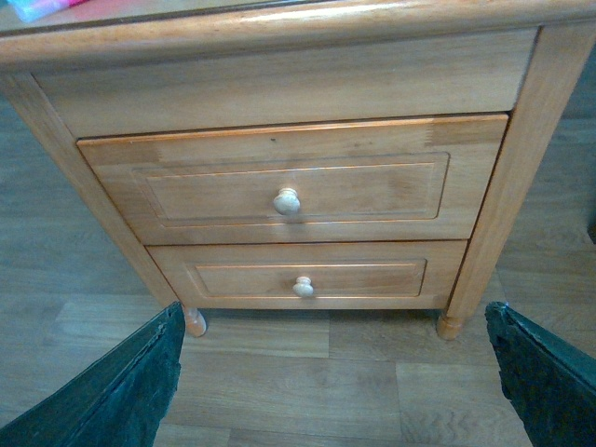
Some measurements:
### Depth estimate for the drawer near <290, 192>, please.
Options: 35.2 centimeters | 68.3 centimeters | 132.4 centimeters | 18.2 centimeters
35.2 centimeters

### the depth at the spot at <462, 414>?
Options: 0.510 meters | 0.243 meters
0.510 meters

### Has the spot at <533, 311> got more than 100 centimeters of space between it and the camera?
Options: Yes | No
No

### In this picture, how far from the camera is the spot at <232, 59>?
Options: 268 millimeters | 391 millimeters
268 millimeters

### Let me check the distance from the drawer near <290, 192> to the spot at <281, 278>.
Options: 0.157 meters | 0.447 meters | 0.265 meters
0.157 meters

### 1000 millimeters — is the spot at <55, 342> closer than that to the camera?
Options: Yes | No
Yes

